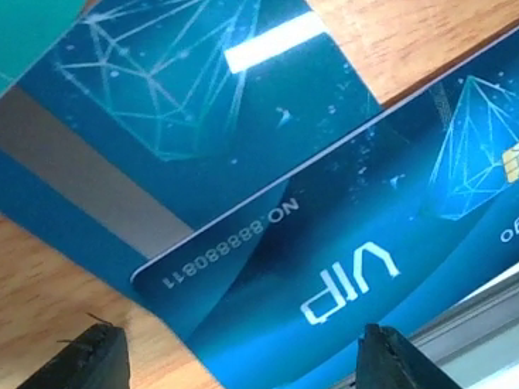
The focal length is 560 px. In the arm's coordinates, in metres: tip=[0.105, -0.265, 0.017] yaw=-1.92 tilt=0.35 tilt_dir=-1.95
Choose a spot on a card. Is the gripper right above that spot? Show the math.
Card: pixel (458, 181)
Spot straight below the gripper: (224, 318)
Offset right in the image ≈ 0.047 m
Offset up in the image ≈ 0.022 m
Image right, in the arm's axes = (cos(yaw), sin(yaw)) = (cos(-1.92), sin(-1.92)) = (-0.342, -0.940)
Image up, in the arm's axes = (-sin(yaw), cos(yaw)) = (0.940, -0.342)
Move = offset right × image right + offset up × image up = 0.047 × (-0.342, -0.940) + 0.022 × (0.940, -0.342) = (0.005, -0.052) m
Target = tip + move = (0.105, -0.265) + (0.005, -0.052) = (0.110, -0.317) m
Distance to move = √(0.005² + (-0.052)²) = 0.052 m
Lined up (within 0.02 m)? 0.052 ≥ 0.02, so no
